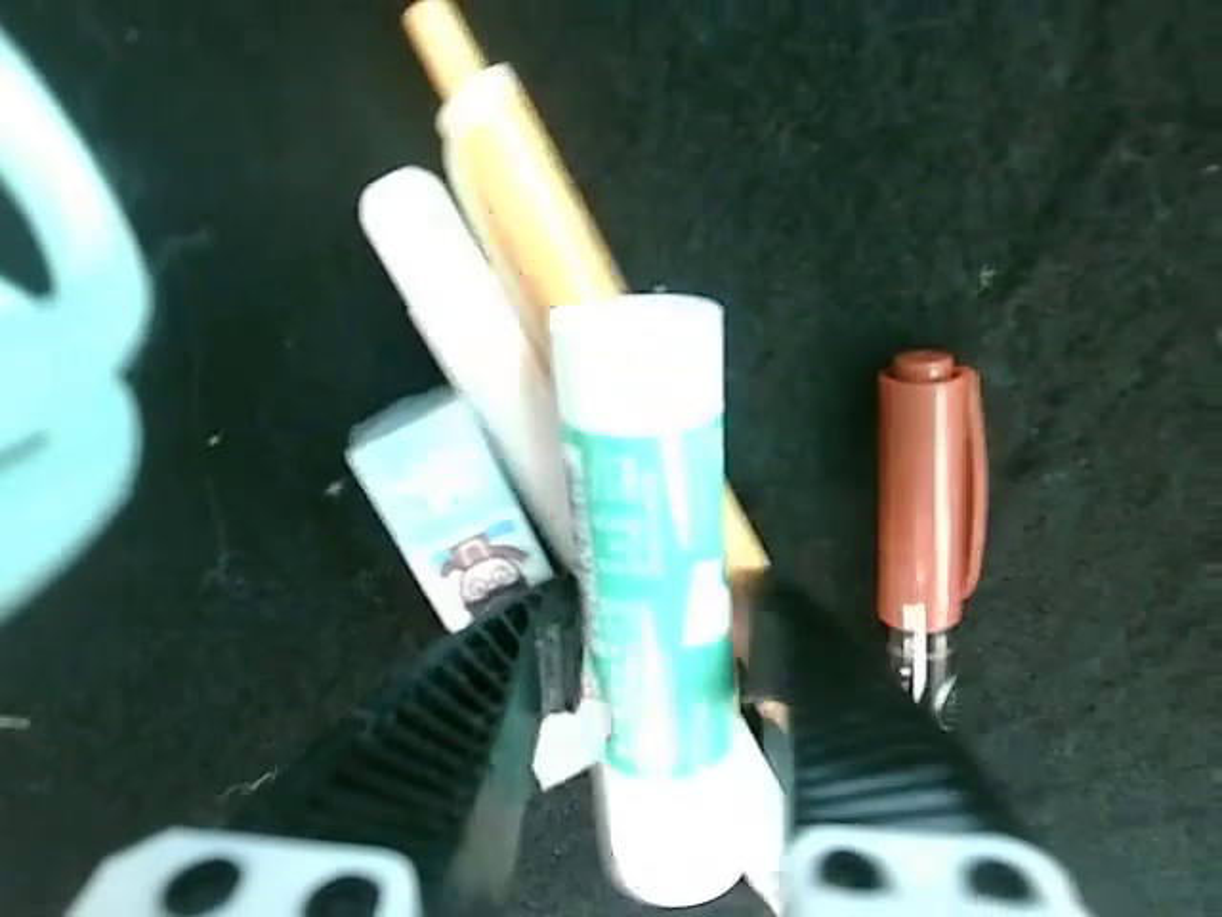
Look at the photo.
Planning a pinch grasp: is the teal label narrower than the 0.04 m finger gap? (Y/N)
Y
Depth reading at the teal label in m? Answer in a sentence.
The range from the camera to the teal label is 0.110 m.
